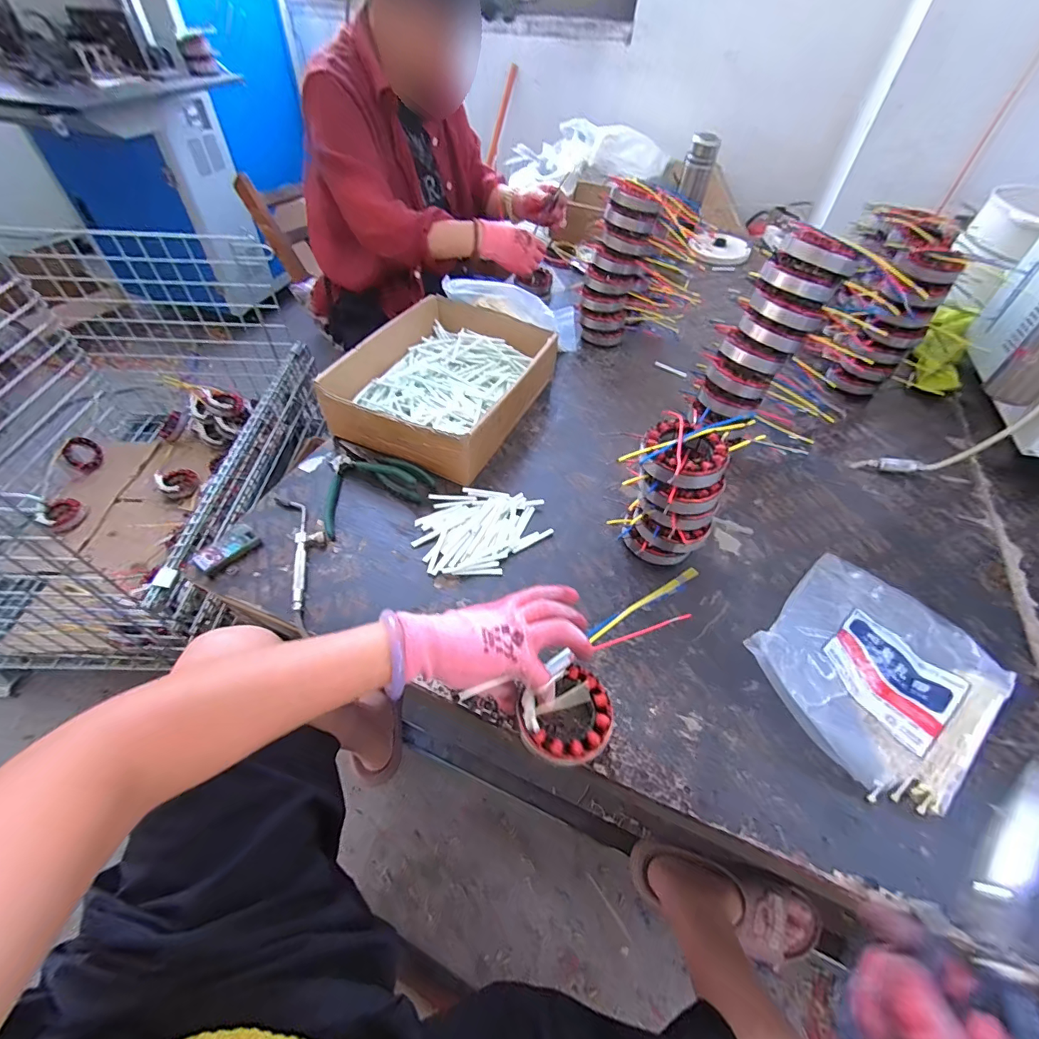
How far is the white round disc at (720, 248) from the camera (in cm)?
118.0
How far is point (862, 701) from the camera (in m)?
0.436
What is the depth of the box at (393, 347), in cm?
70.9
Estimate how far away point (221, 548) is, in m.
0.527
